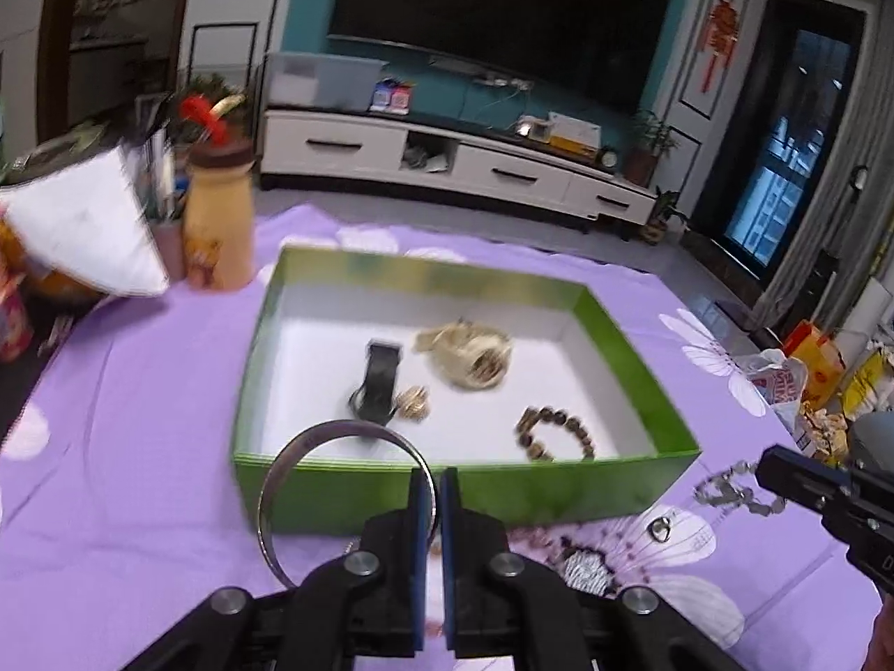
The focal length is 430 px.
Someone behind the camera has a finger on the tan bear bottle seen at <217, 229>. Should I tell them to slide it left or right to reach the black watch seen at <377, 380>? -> right
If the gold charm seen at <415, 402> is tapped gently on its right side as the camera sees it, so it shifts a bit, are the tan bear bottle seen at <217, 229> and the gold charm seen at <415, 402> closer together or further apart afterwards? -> closer together
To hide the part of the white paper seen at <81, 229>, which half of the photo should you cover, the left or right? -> left
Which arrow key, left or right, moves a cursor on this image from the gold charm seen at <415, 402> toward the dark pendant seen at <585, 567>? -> right
